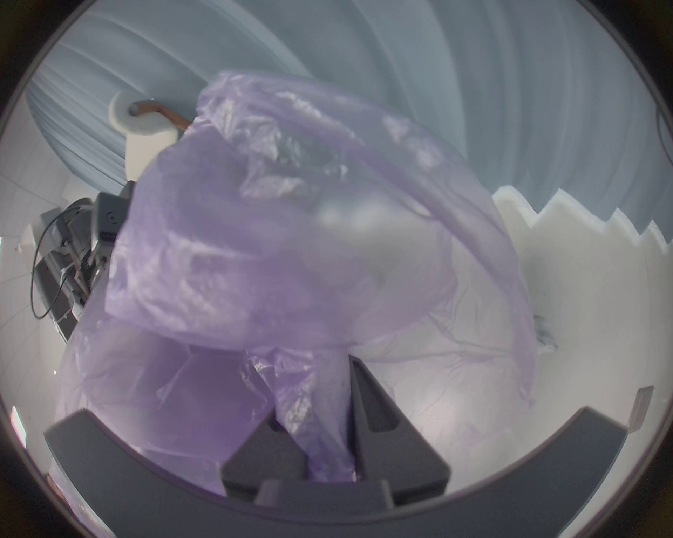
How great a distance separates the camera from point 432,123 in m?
0.282

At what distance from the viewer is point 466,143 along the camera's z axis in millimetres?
234

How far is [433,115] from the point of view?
26.4cm
